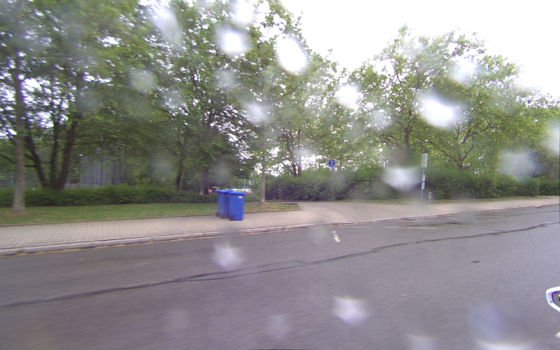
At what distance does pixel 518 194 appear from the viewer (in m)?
28.3

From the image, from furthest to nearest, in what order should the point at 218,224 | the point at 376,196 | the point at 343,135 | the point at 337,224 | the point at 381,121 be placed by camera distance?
the point at 376,196 > the point at 381,121 > the point at 343,135 > the point at 337,224 > the point at 218,224

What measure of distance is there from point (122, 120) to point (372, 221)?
1197 cm

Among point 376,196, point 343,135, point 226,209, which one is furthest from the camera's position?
point 376,196

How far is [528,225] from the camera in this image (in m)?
9.61

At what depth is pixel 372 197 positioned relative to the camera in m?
19.7

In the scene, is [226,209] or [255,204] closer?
[226,209]

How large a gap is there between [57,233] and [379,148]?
127 ft

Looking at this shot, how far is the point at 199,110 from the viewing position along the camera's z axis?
1341cm

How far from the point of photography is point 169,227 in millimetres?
8730

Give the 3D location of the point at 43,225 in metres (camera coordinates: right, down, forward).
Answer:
(-7.12, 1.37, 8.54)

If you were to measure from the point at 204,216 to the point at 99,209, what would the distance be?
4.30 meters

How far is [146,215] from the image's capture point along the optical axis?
34.5ft

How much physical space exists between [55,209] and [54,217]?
1341 millimetres

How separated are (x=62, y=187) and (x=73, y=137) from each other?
271 cm

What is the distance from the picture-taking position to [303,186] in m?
23.4

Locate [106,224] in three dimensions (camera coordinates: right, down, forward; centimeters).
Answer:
(-535, 139, 876)

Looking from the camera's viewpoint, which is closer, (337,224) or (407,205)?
(337,224)

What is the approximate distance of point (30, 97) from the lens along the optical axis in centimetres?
1368

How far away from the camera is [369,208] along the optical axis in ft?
48.8

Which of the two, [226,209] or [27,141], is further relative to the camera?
[27,141]

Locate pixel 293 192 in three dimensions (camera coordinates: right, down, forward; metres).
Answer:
(0.95, 1.23, 24.60)

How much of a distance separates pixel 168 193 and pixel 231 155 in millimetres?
4097
